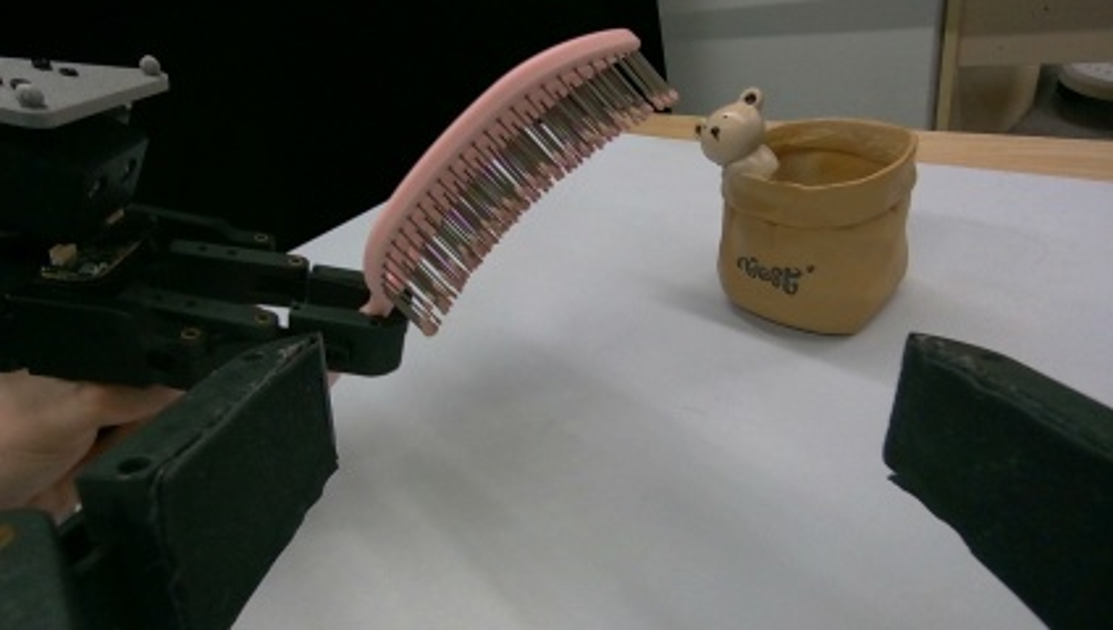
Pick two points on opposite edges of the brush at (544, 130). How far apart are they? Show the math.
Physical span ≈ 11.7 cm
Edges: (372, 295), (638, 41)
Span in the image = √((638 - 372)² + (295 - 41)²) = 368 px
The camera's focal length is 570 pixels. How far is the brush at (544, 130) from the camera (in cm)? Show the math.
Depth = focal length × physical span / span in the image = 570 × 11.7 / 368 = 18.1 cm
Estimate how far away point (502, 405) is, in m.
0.284
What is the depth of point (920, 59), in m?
1.204
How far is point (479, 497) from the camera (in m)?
0.241
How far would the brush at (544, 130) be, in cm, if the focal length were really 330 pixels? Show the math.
Depth = focal length × physical span / span in the image = 330 × 11.7 / 368 = 10.5 cm
